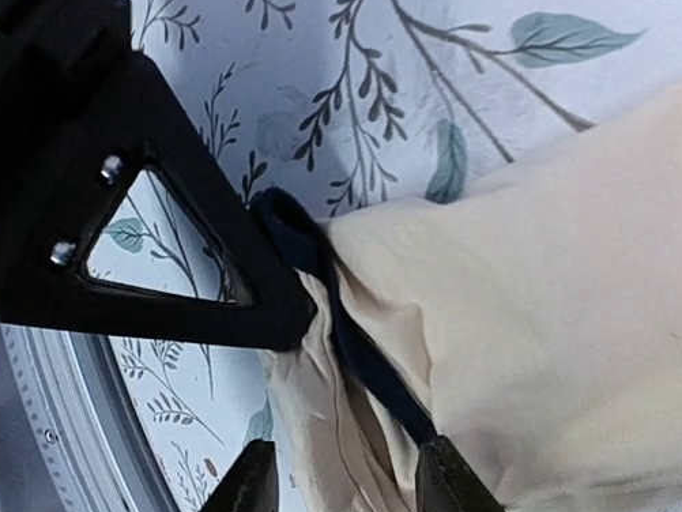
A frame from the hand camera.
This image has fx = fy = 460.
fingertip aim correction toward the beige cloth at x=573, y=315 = 2 inches to the right / 1 inch up
